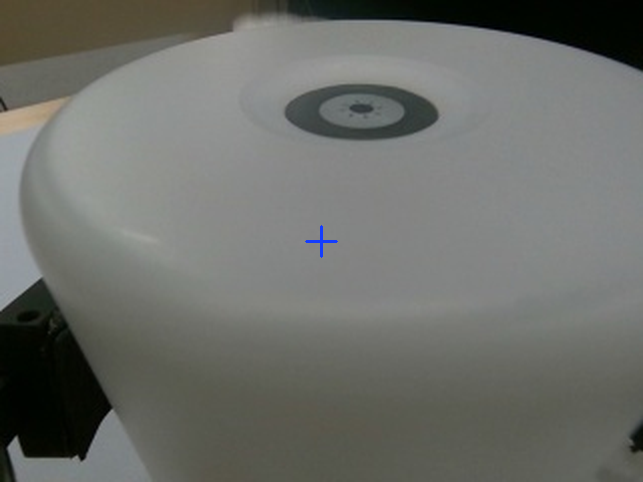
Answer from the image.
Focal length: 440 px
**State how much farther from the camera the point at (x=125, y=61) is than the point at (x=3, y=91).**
218 millimeters.

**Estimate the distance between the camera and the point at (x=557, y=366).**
44 millimeters.

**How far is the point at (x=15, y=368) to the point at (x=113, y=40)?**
1698 millimeters.

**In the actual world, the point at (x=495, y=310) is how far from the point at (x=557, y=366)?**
9 millimeters.

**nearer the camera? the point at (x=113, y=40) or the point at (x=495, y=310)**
The point at (x=495, y=310).

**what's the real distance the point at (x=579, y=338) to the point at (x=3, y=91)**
1700 millimeters.

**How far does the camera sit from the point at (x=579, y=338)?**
44 millimeters.

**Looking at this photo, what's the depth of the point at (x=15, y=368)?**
72 millimeters.

